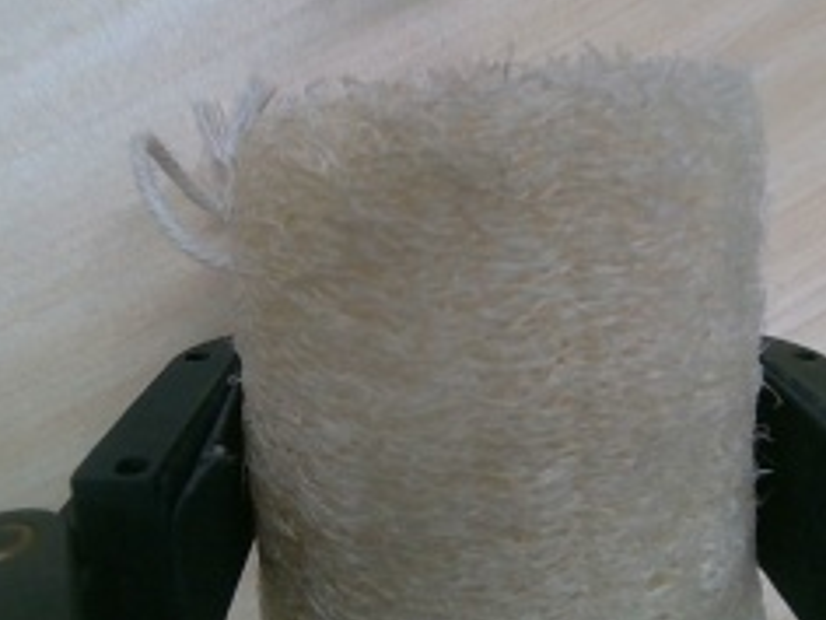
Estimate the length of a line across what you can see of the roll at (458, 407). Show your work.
Physical span ~ 5.1 cm
Edges: (246, 410), (754, 403)
Span in pixels = sqrt((754 - 246)**2 + (410 - 403)**2) = 508 px
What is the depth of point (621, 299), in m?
0.066
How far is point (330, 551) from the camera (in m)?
0.073
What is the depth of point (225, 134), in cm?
13.5
